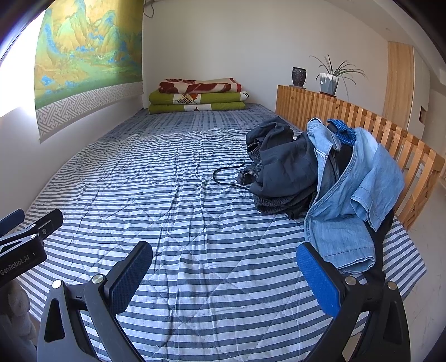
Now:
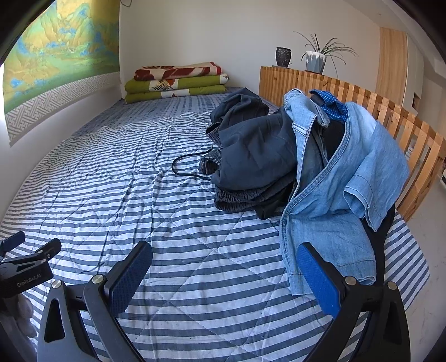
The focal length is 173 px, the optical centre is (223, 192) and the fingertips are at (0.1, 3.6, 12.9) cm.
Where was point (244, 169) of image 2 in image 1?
[281, 182]
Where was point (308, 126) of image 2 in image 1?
[326, 152]
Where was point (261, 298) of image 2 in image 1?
[294, 275]
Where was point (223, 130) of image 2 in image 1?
[263, 151]
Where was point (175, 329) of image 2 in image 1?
[231, 301]
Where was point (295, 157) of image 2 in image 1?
[316, 174]
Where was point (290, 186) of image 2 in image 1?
[310, 195]
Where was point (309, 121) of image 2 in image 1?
[327, 148]
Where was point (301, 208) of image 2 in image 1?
[319, 212]
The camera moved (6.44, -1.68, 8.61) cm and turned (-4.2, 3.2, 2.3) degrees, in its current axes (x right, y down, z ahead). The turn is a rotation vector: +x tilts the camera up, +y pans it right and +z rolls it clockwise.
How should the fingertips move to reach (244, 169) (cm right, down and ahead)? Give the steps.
Match in image 1: (281, 182)
Lens distortion: too large to triangulate
Depth by eye ≈ 25.3 cm
Right of the camera = (x - centre x) × depth / focal length = (244 - 223) × 25.3 / 173 = 3.1 cm
Down from the camera = (y - centre y) × depth / focal length = (169 - 192) × 25.3 / 173 = -3.4 cm
Offset = (right, down, depth) - fingertips = (3.1, -3.4, 25.3) - (0.1, 3.6, 12.9) = (3.0, -7.0, 12.4) cm
Between the fingers? no
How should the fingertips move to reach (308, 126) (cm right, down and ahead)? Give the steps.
Match in image 1: (326, 152)
Lens distortion: large, but it mostly cancels out here
With the camera's turn undone = (326, 152) rotated by (4.2, -3.2, -2.3) degrees = (313, 136)
Disparity in y = 136 - 126 = 10 px
Pixels from centre = 136 - 192 = -56 px
Depth = (focal length × move down - pixels from centre × move ahead) / disparity = (173 × (-1.68) - (-56) × 8.61) / 10 = (-290.64 - (-482.16)) / 10 = 191.52 / 10 = 19.2 cm
Right of the camera ≈ 10.9 cm
Down from the camera ≈ -8.4 cm
Offset = (right, down, depth) - fingertips = (10.9, -8.4, 19.2) - (0.1, 3.6, 12.9) = (10.8, -12.0, 6.3) cm
Between the fingers? no
